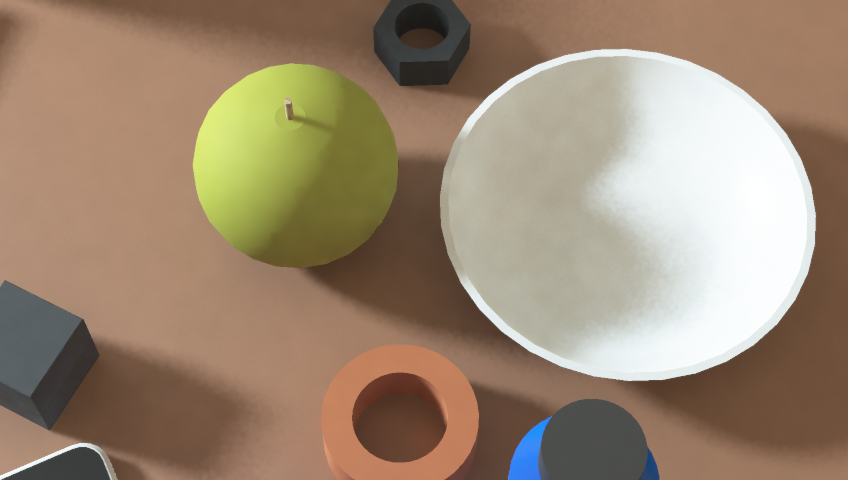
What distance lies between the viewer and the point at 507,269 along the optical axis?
0.57 meters

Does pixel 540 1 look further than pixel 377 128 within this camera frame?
Yes

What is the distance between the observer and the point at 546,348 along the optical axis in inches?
21.44

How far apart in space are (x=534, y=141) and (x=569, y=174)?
1.8cm

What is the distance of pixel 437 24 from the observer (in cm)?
62.5

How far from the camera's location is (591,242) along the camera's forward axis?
58.4 centimetres

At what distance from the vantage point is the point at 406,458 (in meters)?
0.55

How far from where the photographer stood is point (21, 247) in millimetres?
587

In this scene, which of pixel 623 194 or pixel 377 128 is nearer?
pixel 377 128

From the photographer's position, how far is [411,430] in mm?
556

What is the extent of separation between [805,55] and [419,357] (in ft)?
0.67

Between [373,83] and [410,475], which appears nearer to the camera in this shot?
[410,475]

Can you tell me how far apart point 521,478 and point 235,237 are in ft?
0.46

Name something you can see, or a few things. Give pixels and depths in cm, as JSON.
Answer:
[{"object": "bowl", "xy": [627, 214], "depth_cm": 59.0}, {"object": "nut", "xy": [416, 60], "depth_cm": 60.4}]

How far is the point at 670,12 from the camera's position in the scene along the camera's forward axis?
0.64 m

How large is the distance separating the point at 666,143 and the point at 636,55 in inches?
1.38

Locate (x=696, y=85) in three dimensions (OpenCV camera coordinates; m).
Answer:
(0.100, -0.057, 0.592)

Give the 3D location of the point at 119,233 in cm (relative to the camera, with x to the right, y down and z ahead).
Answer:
(-11.1, -0.2, 58.9)
